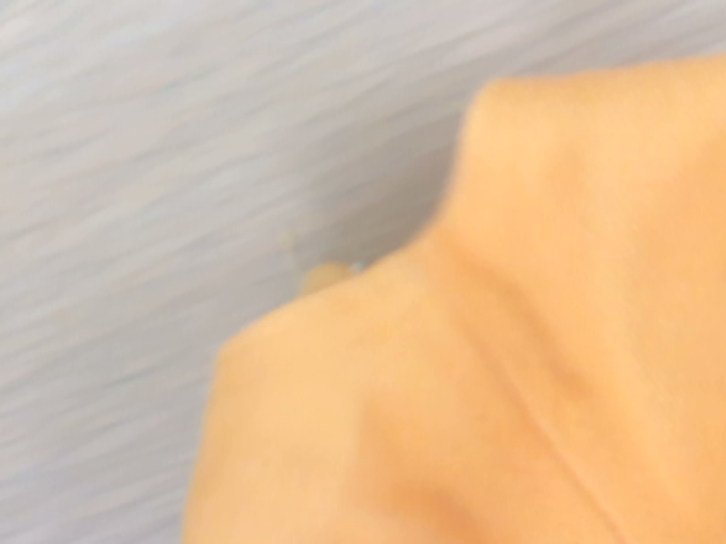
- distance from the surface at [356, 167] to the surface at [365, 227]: 0.009 m.
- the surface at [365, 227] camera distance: 0.212 m.
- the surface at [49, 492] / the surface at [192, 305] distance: 0.038 m.
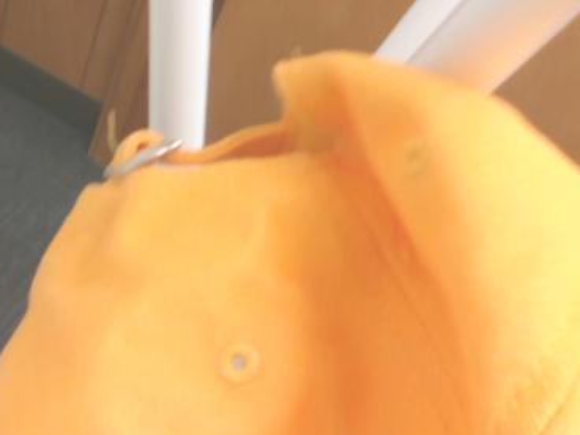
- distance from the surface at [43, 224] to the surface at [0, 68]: 0.427 m.
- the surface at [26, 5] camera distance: 2.018 m.
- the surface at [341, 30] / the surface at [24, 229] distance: 0.749 m.
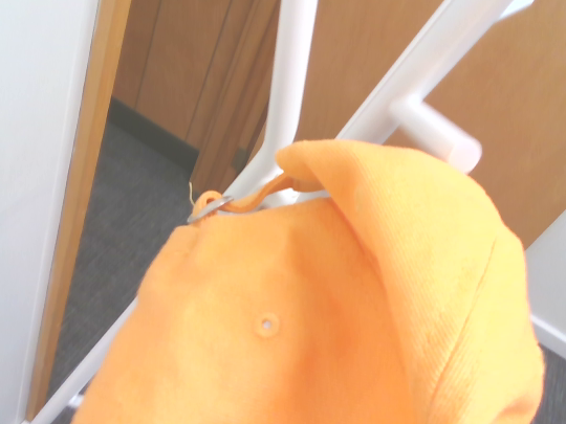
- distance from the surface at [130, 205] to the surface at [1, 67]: 1.424 m.
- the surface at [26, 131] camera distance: 0.722 m.
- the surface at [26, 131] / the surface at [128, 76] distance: 1.471 m.
